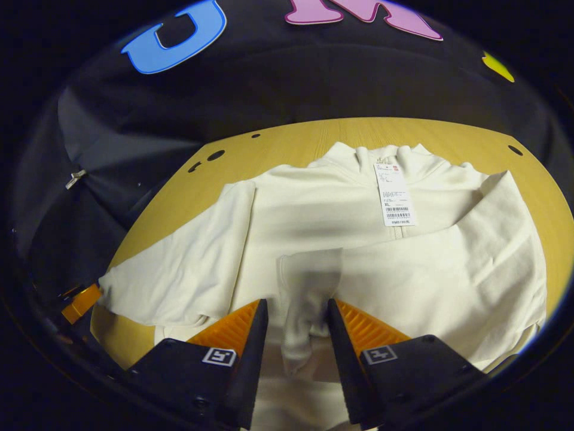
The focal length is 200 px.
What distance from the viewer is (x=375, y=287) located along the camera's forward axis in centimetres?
14.9

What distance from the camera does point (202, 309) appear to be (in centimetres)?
15.1

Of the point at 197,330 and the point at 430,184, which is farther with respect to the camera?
the point at 430,184

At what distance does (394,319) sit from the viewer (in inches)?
4.76

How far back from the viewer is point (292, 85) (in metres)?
0.38

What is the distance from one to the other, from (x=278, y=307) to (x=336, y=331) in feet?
0.26

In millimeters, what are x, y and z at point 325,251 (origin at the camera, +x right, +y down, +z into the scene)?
(39, 42, 188)

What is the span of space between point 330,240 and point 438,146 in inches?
12.96

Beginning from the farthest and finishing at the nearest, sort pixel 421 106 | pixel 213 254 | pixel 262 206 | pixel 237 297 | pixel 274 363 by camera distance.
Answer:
pixel 421 106
pixel 262 206
pixel 213 254
pixel 237 297
pixel 274 363

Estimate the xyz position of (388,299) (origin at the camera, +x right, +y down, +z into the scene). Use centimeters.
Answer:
(8.9, 8.3, 13.6)

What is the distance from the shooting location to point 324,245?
0.20m

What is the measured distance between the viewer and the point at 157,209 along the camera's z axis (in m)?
0.39

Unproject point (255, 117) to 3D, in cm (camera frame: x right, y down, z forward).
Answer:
(-9.2, -32.2, 48.6)

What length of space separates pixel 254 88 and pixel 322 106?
0.619 ft

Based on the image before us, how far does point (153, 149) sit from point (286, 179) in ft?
1.87

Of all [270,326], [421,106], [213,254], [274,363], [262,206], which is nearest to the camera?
[274,363]

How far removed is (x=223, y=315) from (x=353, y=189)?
234 millimetres

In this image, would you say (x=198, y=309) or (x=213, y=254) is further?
(x=213, y=254)

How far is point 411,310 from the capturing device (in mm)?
120

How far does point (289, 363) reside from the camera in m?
0.11

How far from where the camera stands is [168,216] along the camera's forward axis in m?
0.35

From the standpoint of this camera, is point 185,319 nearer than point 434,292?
No

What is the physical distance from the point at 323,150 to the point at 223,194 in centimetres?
21.2
